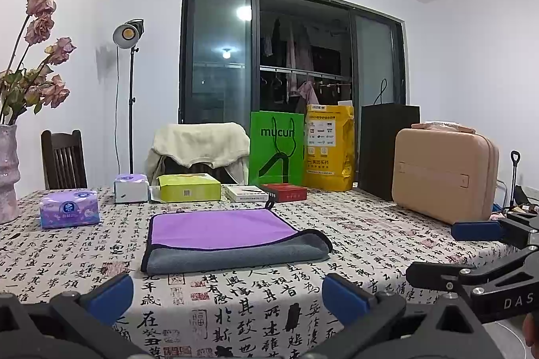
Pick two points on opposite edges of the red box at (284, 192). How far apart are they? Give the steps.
Real size ~ 11.9 cm
Edge pixels: (267, 192), (306, 192)
Size in pixels = 306 - 267 = 39 px
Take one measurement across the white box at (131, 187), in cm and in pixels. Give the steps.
Real size ~ 9.9 cm
Edge pixels: (114, 189), (149, 187)
Size in pixels = sqrt((149 - 114)**2 + (189 - 187)**2) = 35 px
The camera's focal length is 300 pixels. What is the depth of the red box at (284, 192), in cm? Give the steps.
Depth = focal length * real size / size in pixels = 300 * 11.9 / 39 = 91.5 cm
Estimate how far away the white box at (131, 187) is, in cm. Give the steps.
Depth = focal length * real size / size in pixels = 300 * 9.9 / 35 = 84.9 cm
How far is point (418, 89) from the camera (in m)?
2.655
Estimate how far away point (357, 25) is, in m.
2.446
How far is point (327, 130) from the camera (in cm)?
98.7
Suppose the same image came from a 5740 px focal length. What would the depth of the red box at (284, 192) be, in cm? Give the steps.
Depth = focal length * real size / size in pixels = 5740 * 11.9 / 39 = 1751.4 cm
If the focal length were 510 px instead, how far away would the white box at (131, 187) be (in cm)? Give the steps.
Depth = focal length * real size / size in pixels = 510 * 9.9 / 35 = 144.3 cm
